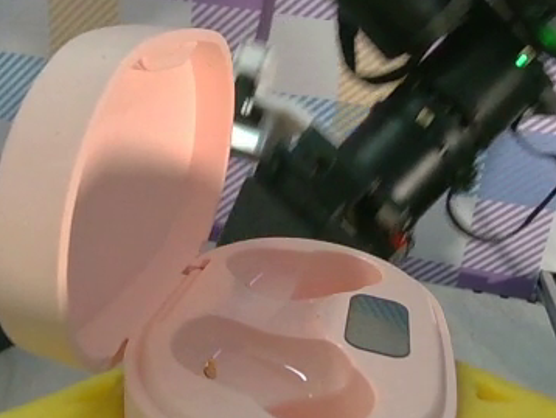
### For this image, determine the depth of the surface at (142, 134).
8.9 cm

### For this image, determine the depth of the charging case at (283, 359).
7.4 cm

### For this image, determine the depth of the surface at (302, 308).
8.2 cm

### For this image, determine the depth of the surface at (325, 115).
69.8 cm

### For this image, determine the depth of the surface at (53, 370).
47.8 cm

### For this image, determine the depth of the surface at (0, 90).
76.4 cm

